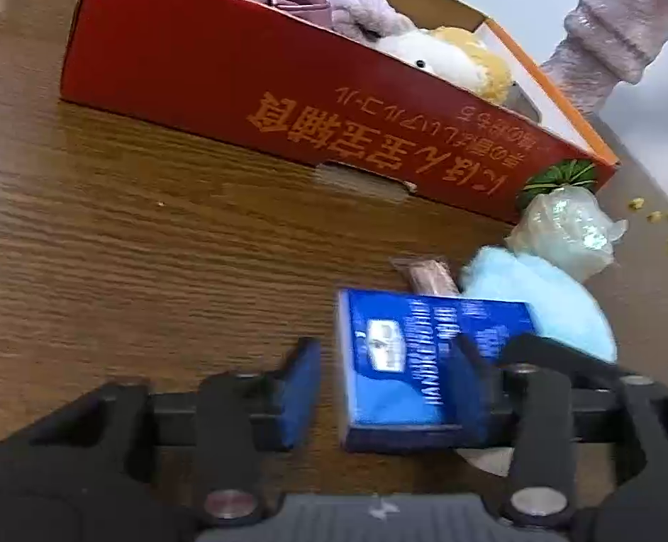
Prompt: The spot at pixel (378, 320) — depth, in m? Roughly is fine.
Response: It's about 0.17 m away.

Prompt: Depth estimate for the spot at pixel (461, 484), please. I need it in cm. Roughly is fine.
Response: I'd say 18 cm.

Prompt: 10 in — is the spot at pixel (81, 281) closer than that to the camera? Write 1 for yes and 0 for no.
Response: 1

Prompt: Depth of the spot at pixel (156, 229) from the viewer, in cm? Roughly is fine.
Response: 18 cm, roughly.

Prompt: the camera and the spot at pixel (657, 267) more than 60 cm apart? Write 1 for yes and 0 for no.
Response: 0

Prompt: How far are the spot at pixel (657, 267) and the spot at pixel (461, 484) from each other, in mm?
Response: roughly 378 mm

